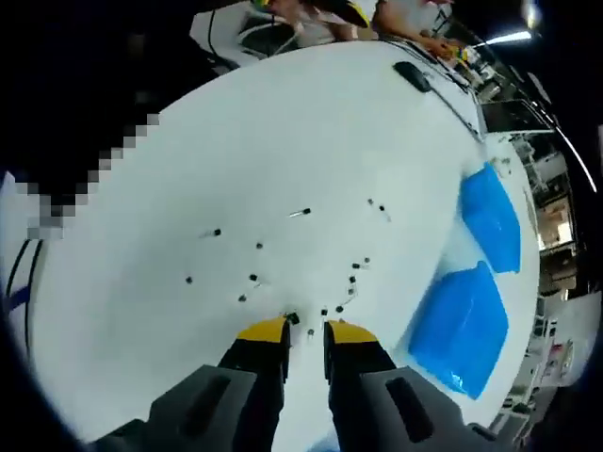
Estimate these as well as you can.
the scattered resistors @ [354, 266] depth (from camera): 161 mm
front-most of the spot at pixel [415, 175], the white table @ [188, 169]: the white table @ [188, 169]
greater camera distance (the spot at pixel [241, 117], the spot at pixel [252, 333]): the spot at pixel [241, 117]
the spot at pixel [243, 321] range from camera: 129 mm
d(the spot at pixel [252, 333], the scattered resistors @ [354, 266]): 102 mm
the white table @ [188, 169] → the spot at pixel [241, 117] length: 76 mm
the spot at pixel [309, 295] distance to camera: 146 mm
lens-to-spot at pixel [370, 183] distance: 189 mm
